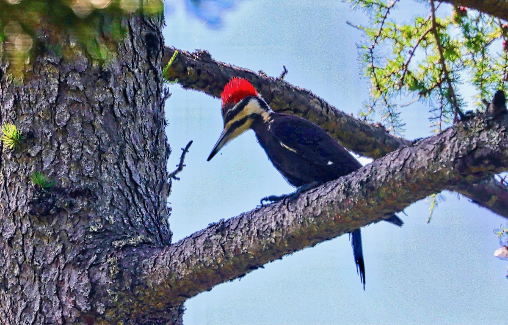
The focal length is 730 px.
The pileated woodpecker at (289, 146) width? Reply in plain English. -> Best guess: 11.6 cm.
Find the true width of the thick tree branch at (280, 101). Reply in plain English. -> About 4.6 cm.
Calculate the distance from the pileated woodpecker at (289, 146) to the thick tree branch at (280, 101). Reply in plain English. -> It comes to 15.9 cm.
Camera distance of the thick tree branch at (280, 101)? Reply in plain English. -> Depth: 112.8 cm.
